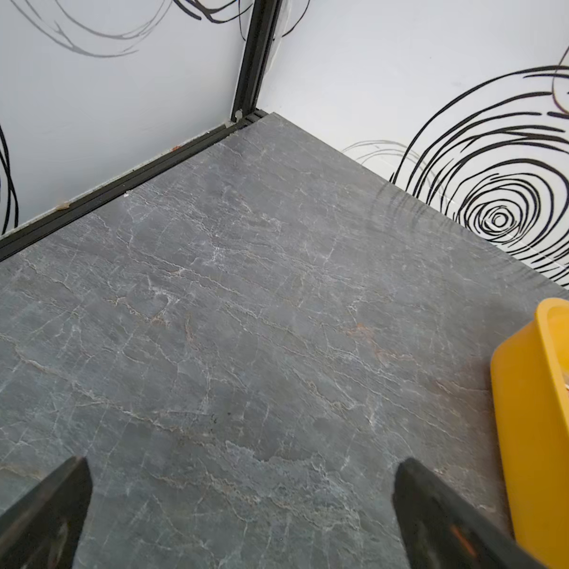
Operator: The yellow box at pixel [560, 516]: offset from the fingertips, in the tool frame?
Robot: 7.4 in to the right, then 4.3 in down, then 1.9 in forward
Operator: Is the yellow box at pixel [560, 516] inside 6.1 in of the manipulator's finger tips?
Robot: no
